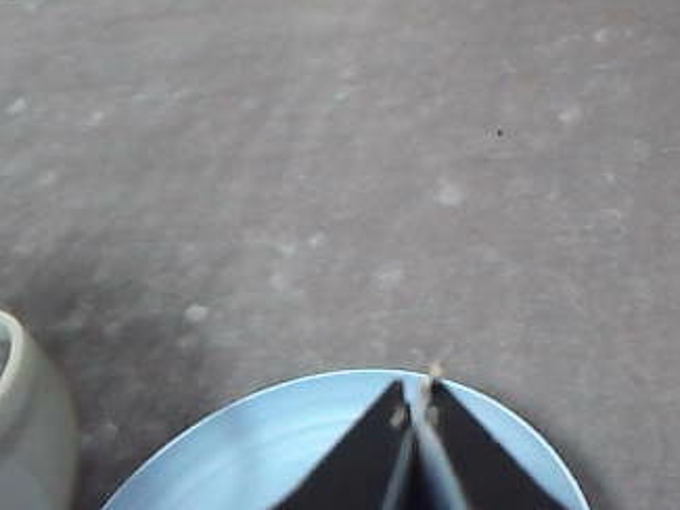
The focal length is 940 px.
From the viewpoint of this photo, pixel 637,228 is 44 centimeters away.
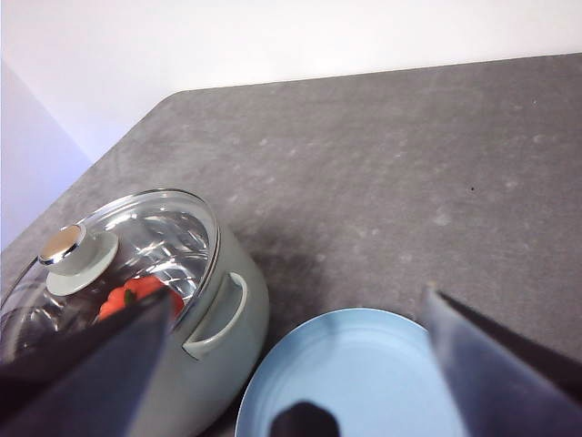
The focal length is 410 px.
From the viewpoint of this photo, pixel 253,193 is 63 centimeters away.
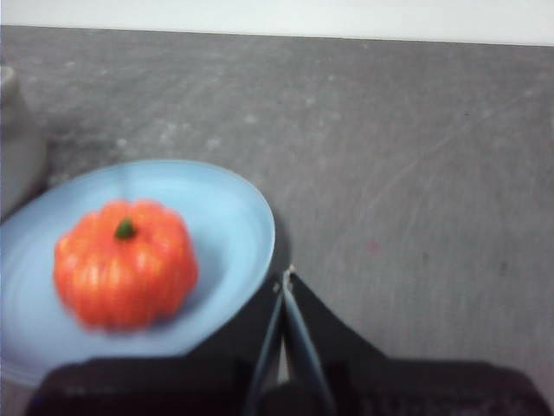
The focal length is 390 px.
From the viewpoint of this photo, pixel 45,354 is 23 centimeters away.
